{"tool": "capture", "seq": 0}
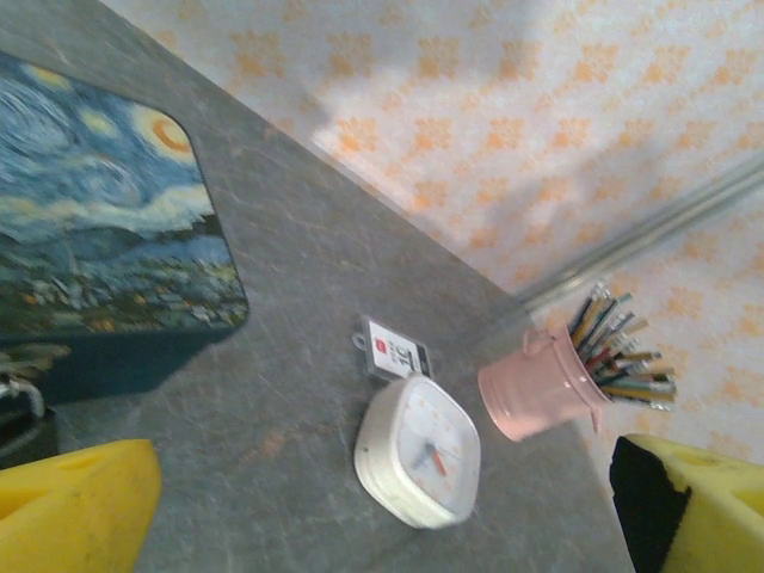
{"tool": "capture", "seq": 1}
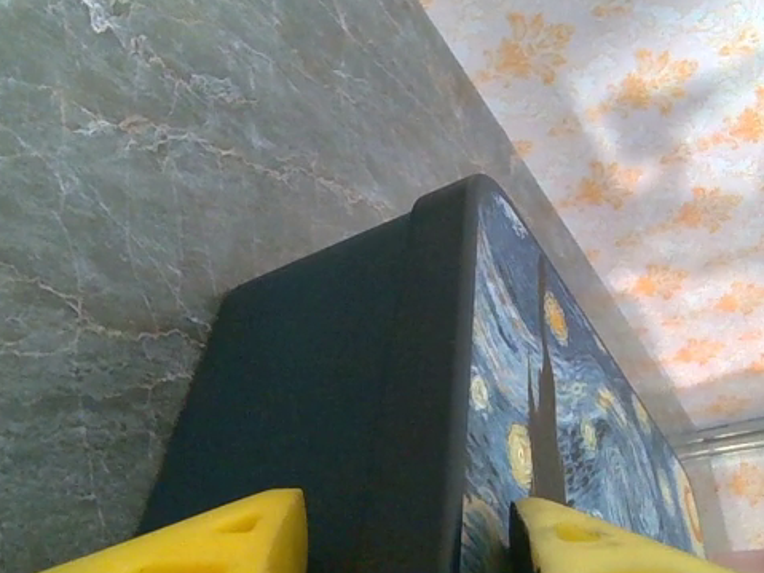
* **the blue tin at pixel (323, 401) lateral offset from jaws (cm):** left 1.6
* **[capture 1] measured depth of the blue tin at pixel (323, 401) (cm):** 11.6
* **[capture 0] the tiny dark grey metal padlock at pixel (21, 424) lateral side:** left
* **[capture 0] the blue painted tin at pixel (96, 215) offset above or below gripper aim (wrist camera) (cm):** up 1.9
